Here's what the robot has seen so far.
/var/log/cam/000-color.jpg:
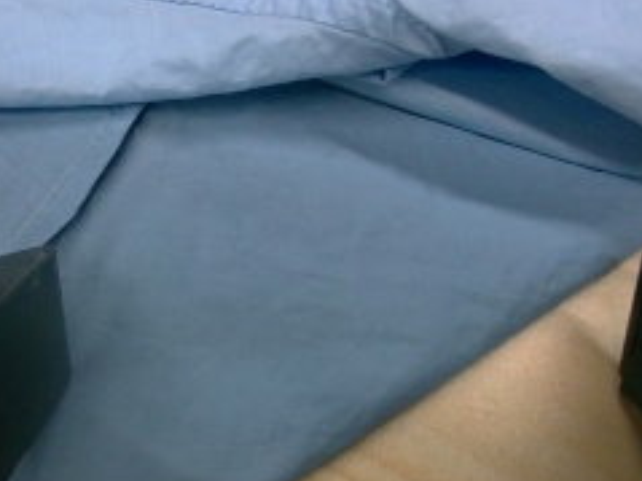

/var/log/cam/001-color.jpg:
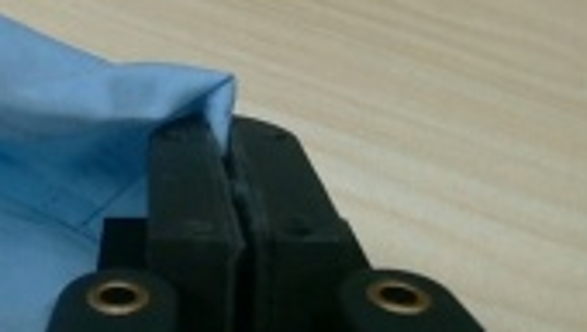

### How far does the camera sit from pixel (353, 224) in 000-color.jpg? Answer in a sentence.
Along the camera's viewing axis, pixel (353, 224) in 000-color.jpg is 0.091 meters out.

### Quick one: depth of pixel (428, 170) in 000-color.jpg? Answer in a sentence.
The image puts pixel (428, 170) in 000-color.jpg at a depth of 0.096 meters.

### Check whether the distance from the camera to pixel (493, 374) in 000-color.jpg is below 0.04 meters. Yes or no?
No.

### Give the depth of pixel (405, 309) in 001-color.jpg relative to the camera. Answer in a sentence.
The camera depth at pixel (405, 309) in 001-color.jpg is 0.073 meters.

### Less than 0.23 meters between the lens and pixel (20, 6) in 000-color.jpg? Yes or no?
Yes.

